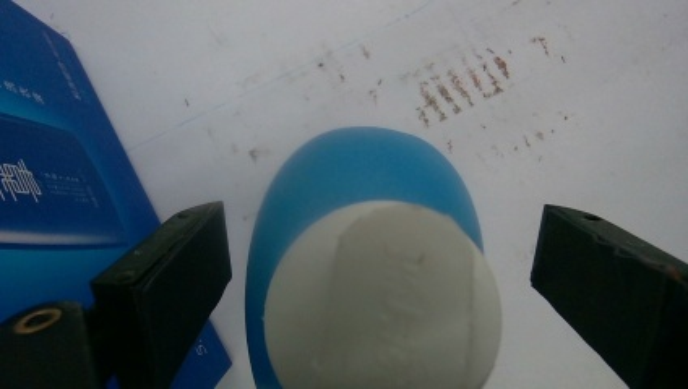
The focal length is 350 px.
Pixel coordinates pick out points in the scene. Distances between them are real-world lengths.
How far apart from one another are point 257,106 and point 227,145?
0.108 ft

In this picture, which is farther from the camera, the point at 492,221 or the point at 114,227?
the point at 492,221

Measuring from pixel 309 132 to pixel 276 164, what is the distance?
0.03 m

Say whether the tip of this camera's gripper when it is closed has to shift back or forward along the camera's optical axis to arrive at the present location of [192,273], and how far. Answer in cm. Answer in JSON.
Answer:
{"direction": "back", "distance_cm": 3.6}

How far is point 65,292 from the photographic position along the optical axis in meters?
0.13

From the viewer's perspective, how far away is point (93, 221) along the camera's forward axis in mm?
166

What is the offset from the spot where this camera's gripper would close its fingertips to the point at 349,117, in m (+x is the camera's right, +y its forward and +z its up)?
(-0.006, 0.126, 0.060)

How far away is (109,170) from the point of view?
20.2 cm

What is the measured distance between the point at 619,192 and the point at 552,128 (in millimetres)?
63

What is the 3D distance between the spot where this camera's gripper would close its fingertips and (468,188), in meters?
0.15

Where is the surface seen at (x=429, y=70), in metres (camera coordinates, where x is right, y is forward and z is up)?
(0.058, 0.242, 0.086)

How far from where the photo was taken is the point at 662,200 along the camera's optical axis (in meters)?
0.24

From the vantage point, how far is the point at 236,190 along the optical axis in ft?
0.77

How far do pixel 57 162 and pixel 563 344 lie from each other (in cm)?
31.3

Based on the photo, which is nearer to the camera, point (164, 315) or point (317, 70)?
point (164, 315)

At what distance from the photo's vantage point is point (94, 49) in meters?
0.24

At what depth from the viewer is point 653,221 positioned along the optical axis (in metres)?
0.24

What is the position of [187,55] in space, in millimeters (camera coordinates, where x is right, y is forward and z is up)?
(-108, 240, 95)

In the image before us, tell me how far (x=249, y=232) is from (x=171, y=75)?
0.12 meters

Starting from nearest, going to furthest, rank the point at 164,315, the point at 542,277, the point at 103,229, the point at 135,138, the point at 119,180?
1. the point at 164,315
2. the point at 542,277
3. the point at 103,229
4. the point at 119,180
5. the point at 135,138

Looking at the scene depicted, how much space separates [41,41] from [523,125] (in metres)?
0.30

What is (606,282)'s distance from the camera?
72 millimetres

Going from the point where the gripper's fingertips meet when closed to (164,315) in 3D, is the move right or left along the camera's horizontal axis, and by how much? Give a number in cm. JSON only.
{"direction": "left", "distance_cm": 4.3}

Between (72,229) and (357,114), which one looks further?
(357,114)

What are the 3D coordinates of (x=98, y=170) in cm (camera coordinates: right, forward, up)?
(-13.4, 19.0, 1.3)

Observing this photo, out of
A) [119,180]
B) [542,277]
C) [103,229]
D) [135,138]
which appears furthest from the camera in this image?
[135,138]

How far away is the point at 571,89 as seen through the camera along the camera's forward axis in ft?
0.80
